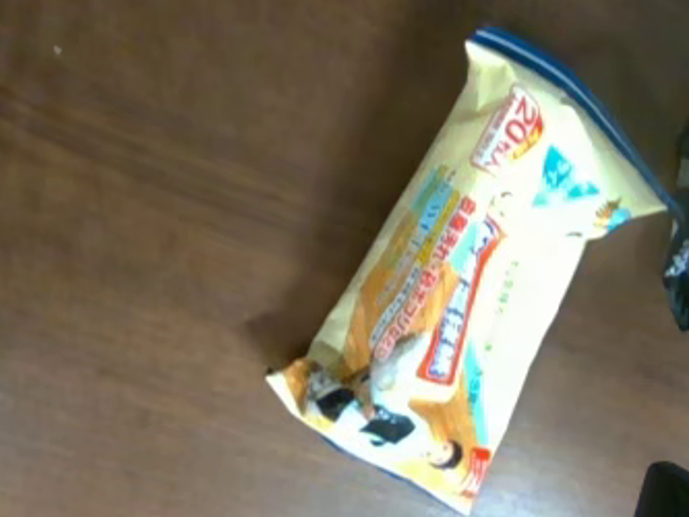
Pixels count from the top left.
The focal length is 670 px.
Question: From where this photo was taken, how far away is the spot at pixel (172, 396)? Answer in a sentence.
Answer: The spot at pixel (172, 396) lies at roughly 0.333 meters from the camera.

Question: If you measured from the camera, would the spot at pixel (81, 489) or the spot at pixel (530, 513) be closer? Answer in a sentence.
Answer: In this photo, of the spot at pixel (81, 489) and the spot at pixel (530, 513), the one closer to the camera is the spot at pixel (81, 489).

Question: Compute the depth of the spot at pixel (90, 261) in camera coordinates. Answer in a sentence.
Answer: From where the picture was taken, the spot at pixel (90, 261) is about 0.315 meters away.

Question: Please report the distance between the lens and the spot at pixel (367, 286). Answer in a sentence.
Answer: The camera is separated from the spot at pixel (367, 286) by 0.319 meters.

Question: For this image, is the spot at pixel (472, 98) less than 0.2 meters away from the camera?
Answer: No.

